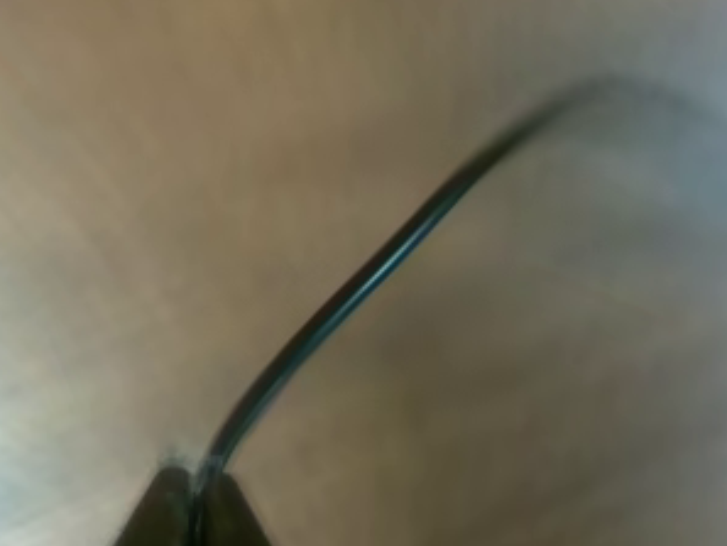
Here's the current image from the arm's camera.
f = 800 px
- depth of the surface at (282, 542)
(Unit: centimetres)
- 16.3 cm.
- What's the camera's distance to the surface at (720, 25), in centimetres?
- Somewhere near 18.1 cm.
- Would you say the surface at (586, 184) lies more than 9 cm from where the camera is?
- yep
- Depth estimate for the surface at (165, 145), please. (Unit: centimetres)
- Around 15.4 cm.
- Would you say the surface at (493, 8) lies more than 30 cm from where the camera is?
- nope
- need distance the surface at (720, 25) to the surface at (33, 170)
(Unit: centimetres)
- Just about 14.6 cm.
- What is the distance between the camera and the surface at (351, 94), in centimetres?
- Its depth is about 16.2 cm.
